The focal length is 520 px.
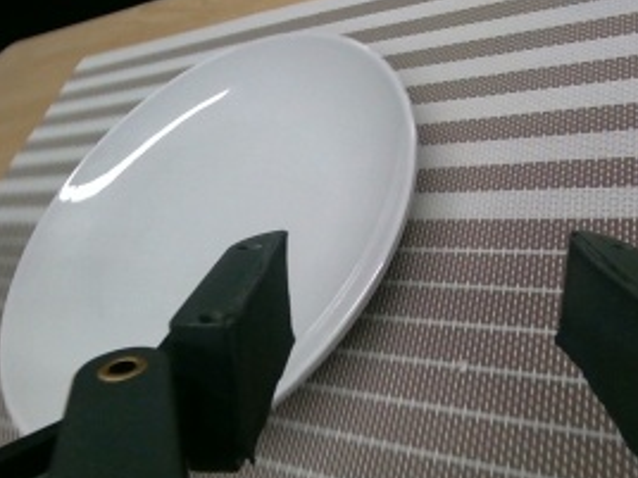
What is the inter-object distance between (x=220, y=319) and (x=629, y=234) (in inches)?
4.90

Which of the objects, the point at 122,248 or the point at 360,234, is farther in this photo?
the point at 122,248

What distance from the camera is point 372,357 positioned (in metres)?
0.164

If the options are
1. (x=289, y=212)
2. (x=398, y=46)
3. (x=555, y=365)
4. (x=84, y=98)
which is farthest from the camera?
(x=84, y=98)

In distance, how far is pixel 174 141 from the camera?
10.85 inches

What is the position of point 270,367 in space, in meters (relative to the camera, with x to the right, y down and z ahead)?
(-0.008, 0.021, 0.087)

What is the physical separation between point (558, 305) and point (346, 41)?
14.3 cm

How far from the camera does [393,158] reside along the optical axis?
182 mm

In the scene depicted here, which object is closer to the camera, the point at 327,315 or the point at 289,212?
the point at 327,315

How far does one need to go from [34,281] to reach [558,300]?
0.226 meters

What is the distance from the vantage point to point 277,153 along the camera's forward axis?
23.1 cm

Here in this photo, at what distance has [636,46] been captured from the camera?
171 mm

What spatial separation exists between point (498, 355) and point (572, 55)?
0.390 feet

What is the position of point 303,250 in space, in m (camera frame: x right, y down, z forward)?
(-0.005, 0.004, 0.194)

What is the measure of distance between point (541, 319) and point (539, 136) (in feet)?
0.226

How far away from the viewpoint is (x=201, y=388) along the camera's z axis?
7.5 centimetres

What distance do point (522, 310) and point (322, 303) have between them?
65mm

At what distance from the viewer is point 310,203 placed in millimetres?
204

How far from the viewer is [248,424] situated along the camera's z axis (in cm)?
7.8

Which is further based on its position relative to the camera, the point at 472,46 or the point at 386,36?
the point at 386,36

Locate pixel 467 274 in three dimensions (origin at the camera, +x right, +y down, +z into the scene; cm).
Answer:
(4.8, 1.1, 16.1)

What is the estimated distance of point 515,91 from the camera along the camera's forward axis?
0.189m

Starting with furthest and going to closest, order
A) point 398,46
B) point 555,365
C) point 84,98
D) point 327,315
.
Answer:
point 84,98 > point 398,46 > point 327,315 > point 555,365
